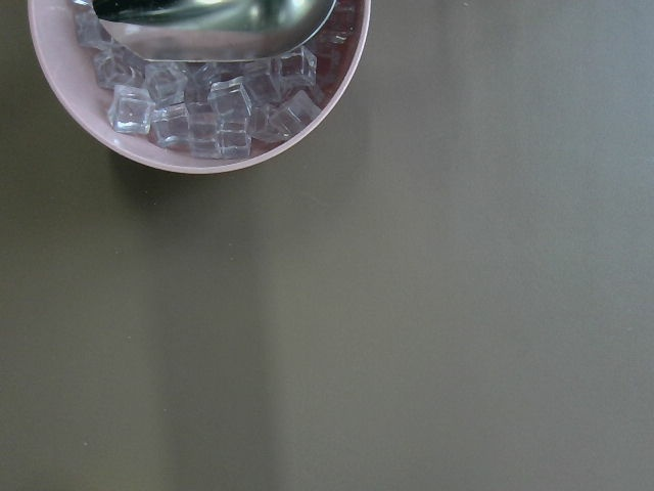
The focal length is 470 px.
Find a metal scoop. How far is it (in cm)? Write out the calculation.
Location: (159, 30)
Edge pixels: (108, 30), (316, 30)
Apparent size = 316 - 108 = 208 px
Physical size ≈ 13.0 cm
Distance from the camera = focal length × physical size / apparent size = 470 × 13.0 / 208 = 29.4 cm
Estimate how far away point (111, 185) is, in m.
0.377
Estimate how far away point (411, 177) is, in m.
0.374
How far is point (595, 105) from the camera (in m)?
0.369
